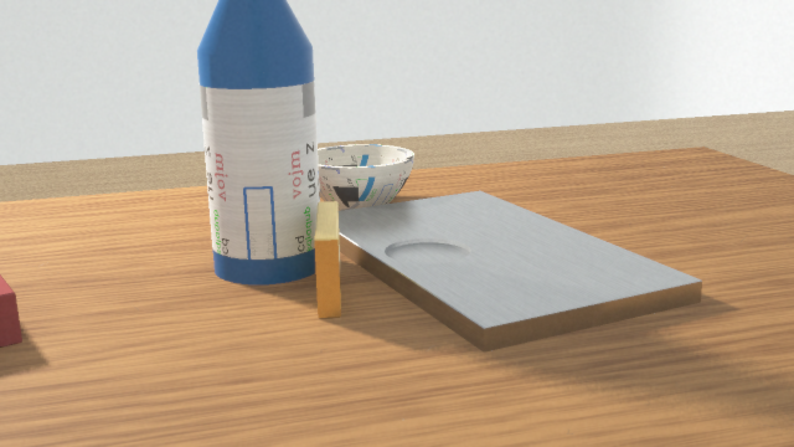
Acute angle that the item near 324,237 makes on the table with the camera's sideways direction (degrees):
86°
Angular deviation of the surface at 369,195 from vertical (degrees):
34°
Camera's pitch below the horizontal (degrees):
16°
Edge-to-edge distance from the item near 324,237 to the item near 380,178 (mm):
108 mm
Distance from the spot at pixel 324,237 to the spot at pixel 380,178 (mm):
186 mm
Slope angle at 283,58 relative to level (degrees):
89°
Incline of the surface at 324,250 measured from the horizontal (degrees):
90°
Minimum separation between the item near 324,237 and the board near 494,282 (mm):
14 mm
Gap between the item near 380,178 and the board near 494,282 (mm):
15 mm
